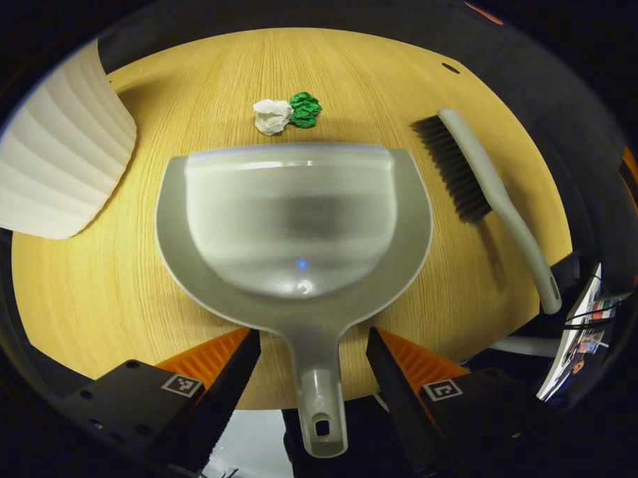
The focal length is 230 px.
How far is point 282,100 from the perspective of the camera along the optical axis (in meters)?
0.185

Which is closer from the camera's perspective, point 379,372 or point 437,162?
point 379,372

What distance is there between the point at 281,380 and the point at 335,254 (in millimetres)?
122

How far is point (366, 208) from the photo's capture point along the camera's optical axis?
0.172 metres

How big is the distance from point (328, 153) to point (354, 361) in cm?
19.2

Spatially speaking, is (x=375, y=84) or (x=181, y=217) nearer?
(x=181, y=217)

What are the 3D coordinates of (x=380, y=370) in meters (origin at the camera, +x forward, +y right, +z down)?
(0.108, 0.037, 0.088)

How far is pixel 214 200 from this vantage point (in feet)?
0.508

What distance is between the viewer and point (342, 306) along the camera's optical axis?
139mm

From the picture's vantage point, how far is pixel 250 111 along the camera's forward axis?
0.177m

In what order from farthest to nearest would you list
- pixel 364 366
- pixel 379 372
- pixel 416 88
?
pixel 416 88 > pixel 364 366 > pixel 379 372

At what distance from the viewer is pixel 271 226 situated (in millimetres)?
160

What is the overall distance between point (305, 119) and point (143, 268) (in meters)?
0.198

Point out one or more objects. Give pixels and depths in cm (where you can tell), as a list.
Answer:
- tall white ribbed plastic bin (55, 169)
- light wooden tabletop (95, 296)
- crumpled green paper scrap (305, 110): 16.7 cm
- grey plastic dustpan (295, 218): 16.3 cm
- crumpled white paper scrap (272, 117): 15.6 cm

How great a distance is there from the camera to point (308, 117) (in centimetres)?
17.2

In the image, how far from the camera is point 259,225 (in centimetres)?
15.8

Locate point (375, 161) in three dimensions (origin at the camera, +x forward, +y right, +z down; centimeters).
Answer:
(17.6, 4.8, -7.5)

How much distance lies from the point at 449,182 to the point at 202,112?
0.872ft
